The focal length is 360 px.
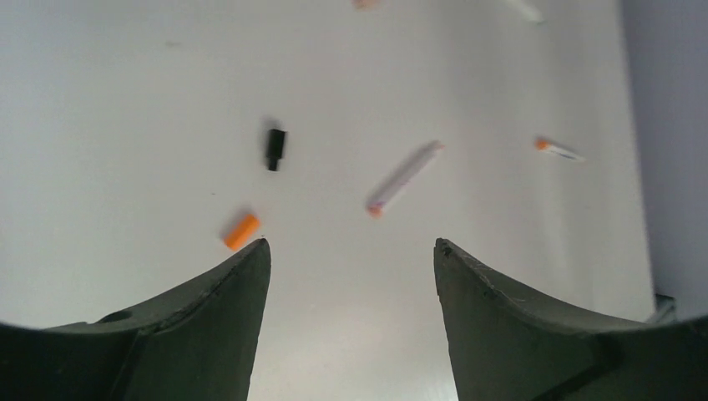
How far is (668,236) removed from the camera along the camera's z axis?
638 mm

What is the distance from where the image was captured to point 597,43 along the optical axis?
0.515 m

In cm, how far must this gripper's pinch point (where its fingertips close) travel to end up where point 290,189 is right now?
16.6

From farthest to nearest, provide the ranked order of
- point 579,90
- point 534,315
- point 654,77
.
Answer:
point 654,77, point 579,90, point 534,315

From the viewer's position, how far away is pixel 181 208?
0.870 ft

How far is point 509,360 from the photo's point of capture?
0.248ft

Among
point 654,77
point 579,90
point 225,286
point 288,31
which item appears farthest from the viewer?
point 654,77

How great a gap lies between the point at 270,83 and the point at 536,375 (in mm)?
281

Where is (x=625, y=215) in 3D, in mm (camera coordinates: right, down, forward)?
(435, 21, 572)

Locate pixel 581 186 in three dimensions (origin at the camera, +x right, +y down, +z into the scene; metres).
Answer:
(0.322, -0.022, 0.508)

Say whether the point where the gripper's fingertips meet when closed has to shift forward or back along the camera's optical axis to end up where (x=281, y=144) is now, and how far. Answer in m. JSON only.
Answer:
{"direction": "forward", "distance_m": 0.142}

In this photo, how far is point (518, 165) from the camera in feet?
1.447

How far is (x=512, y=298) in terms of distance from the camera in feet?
0.276

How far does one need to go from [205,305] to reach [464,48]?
39.5 centimetres

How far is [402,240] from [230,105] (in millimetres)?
201

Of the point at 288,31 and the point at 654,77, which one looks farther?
the point at 654,77

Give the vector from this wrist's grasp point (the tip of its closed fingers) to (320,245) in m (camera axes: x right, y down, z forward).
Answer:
(-0.030, 0.021, 0.170)

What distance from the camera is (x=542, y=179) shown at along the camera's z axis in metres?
0.465

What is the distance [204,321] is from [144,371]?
23mm

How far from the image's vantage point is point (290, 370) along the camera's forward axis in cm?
31.1

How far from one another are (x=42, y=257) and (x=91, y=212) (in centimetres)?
3.8

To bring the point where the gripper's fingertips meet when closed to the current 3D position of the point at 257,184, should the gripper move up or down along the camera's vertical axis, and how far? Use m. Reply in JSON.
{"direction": "up", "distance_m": 0.032}

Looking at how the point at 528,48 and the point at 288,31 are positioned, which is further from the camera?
the point at 528,48

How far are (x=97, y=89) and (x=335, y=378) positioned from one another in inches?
11.78

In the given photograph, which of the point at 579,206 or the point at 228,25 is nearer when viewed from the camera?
the point at 228,25

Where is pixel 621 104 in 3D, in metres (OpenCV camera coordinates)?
(0.414, -0.151, 0.553)

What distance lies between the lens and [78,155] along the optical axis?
23.5 cm
